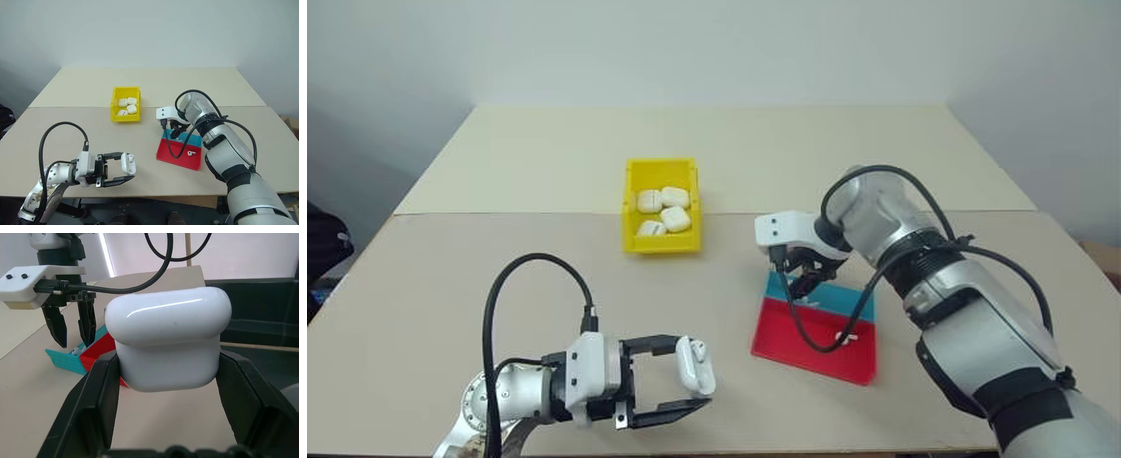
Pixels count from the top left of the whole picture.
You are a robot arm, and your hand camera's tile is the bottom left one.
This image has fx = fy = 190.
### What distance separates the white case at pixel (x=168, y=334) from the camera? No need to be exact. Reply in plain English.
Depth: 7cm.

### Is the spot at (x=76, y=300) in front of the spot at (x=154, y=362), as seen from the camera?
No.

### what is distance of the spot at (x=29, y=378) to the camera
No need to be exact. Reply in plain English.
Maybe 25cm.

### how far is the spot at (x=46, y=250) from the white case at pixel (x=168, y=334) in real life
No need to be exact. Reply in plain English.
roughly 22cm

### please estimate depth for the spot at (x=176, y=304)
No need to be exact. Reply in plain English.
It's about 7cm away.

